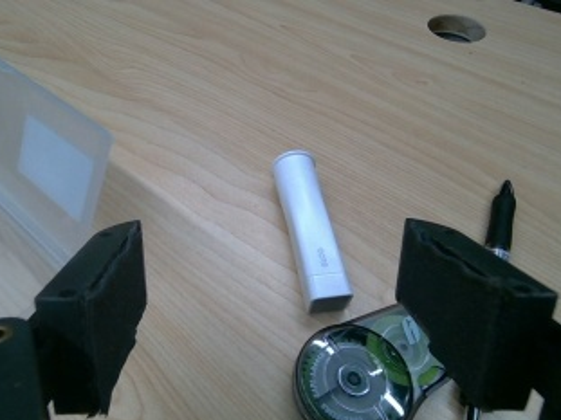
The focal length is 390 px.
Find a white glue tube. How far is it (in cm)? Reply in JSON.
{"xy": [327, 292], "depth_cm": 17.8}
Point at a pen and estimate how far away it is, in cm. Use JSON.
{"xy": [504, 202], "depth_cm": 22.1}
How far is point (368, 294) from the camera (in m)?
0.199
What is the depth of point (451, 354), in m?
0.080
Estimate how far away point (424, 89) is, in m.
0.300
